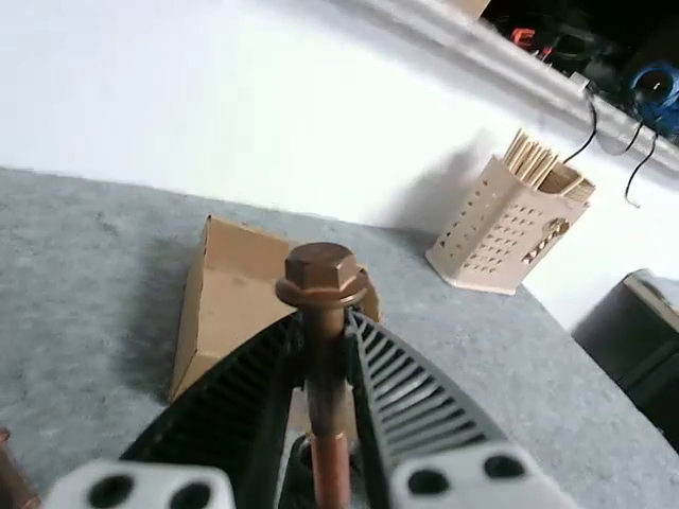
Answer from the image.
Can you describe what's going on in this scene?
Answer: A gripper with dark, ribbed fingers is holding a copper-brown bolt upright with its hexagonal head at the top. Behind it are an open cardboard box and a tilted-looking beige holder with holes in its sides, filled with thin wooden sticks. A white wall runs along the back, with some cables hanging over a ledge at the upper right.
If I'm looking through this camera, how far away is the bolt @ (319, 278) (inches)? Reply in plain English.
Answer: Estimated at 4.3 inches.
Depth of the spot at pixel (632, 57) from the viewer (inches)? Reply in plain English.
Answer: Around 26.3 inches.
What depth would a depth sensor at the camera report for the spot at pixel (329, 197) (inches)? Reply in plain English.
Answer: It's about 23.2 inches away.
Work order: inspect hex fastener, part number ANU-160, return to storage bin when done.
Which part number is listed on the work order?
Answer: ANU-160
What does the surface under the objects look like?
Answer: It is a flat, mottled grey surface that meets a white wall at the back.
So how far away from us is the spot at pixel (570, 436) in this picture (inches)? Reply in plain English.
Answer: Approximately 19.1 inches.
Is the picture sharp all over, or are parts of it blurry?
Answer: The picture is somewhat soft, with the parts closest to the camera looking blurry.
